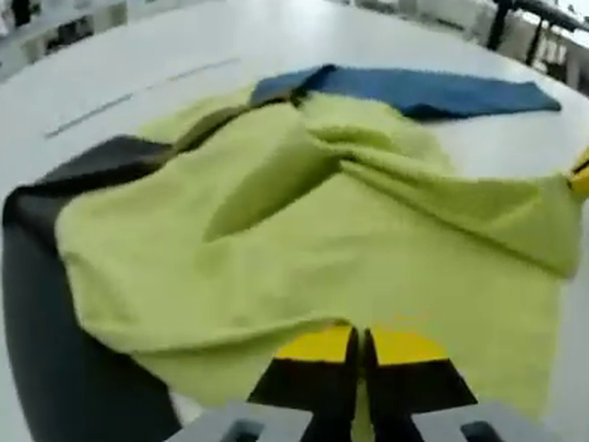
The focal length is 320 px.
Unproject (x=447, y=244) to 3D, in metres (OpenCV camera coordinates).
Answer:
(0.089, 0.015, 0.173)

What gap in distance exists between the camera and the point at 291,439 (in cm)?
5.6

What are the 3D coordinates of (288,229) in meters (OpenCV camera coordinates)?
(-0.004, 0.005, 0.186)

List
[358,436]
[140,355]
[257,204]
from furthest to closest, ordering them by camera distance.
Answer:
[257,204] → [140,355] → [358,436]

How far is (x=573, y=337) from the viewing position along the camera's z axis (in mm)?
120

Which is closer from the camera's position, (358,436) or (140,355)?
(358,436)

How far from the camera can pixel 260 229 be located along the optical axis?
0.187 metres

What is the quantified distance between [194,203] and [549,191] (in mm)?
228

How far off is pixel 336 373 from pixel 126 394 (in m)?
0.108

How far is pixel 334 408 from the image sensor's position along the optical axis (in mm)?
67

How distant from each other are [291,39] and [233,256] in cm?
42.4

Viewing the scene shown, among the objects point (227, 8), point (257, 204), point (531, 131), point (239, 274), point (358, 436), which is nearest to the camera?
point (358, 436)

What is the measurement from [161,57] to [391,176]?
439 millimetres

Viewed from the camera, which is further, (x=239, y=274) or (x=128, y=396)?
(x=239, y=274)

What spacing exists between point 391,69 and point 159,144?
0.943ft

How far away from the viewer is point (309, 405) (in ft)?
0.226

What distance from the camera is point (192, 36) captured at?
0.513 m

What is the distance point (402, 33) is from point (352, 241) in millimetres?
511

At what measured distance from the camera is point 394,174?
0.202 m

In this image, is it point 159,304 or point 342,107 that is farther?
point 342,107

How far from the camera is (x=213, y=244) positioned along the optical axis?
7.03 inches

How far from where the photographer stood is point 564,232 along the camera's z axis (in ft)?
0.495

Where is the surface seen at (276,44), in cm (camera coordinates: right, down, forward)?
(-3.9, -27.3, 44.7)
